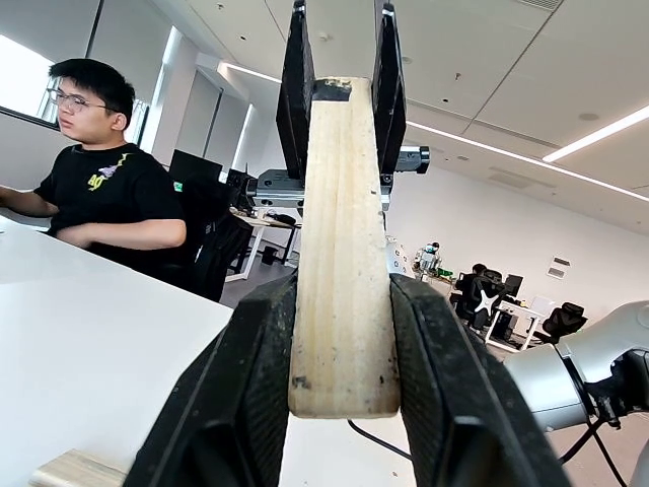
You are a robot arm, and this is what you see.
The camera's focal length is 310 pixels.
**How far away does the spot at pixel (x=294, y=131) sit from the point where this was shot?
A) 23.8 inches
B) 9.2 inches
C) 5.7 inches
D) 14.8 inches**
C

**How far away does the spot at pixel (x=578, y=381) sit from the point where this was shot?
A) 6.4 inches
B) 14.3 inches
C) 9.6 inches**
C

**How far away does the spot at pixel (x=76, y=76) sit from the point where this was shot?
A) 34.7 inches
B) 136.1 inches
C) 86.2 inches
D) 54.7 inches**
A

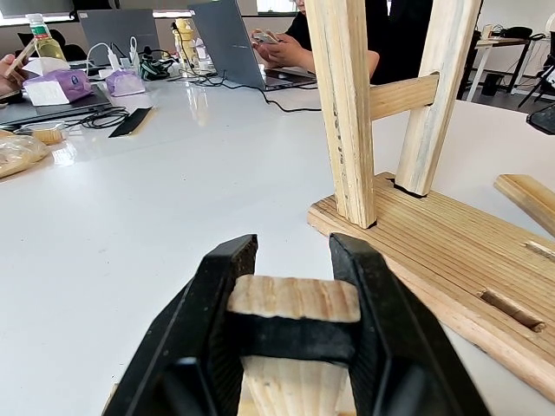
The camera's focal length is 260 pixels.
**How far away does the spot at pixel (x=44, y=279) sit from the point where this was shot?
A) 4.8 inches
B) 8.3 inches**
B

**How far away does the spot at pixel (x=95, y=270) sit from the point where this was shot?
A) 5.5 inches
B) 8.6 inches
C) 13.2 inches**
B

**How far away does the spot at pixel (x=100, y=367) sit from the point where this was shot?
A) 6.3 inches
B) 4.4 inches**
A

